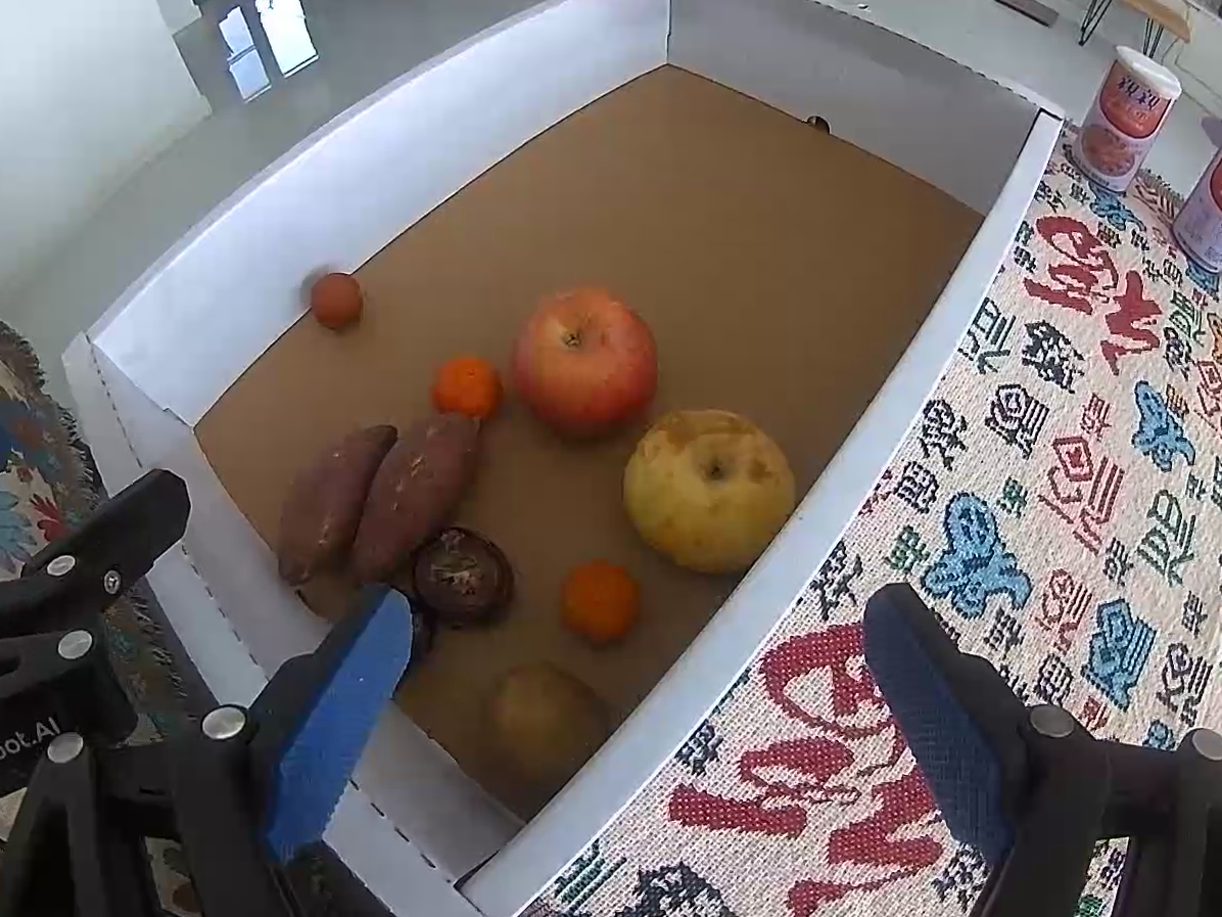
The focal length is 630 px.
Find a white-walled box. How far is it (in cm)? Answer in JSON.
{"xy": [880, 432], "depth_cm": 18.5}
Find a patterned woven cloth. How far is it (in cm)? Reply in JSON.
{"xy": [1135, 535], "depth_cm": 25.9}
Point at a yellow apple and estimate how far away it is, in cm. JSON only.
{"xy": [708, 491], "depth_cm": 21.9}
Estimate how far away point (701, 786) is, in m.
0.221
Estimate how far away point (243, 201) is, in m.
0.248
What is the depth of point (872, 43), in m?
0.333
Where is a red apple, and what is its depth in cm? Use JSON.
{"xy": [585, 361], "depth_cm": 24.7}
